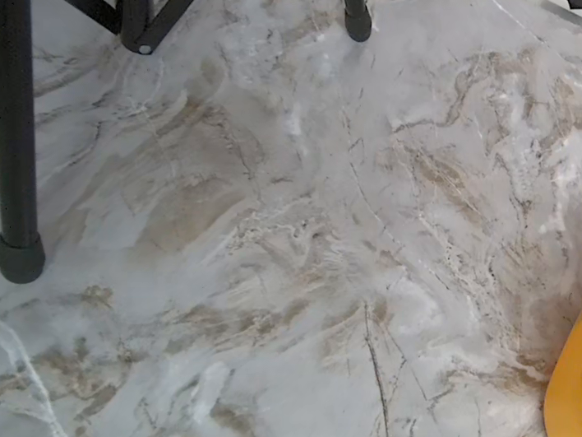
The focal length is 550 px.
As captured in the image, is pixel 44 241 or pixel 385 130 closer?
pixel 44 241

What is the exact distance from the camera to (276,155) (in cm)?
36.6

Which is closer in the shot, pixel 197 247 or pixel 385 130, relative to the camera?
pixel 197 247

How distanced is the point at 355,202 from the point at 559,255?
0.15 meters

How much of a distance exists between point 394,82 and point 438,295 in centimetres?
14.9

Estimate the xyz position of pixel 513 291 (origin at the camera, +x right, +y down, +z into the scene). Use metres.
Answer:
(0.151, 0.047, 0.355)

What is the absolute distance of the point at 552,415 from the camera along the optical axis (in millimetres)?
306

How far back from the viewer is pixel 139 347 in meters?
0.32

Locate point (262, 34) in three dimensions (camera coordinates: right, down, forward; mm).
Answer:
(-13, -113, 397)

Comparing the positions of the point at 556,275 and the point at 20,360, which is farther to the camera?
the point at 556,275

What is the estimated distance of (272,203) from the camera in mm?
354

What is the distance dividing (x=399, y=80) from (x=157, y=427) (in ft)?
0.84

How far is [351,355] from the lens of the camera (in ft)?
1.07

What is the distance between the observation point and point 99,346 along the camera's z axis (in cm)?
31.3

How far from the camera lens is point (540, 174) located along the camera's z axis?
394 mm

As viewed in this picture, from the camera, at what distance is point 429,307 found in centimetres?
34.3

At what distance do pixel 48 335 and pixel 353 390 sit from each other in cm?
15.2
